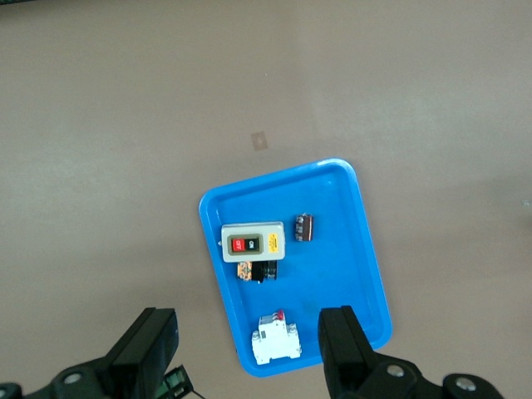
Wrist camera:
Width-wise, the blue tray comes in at 26cm.
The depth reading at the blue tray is 56cm.
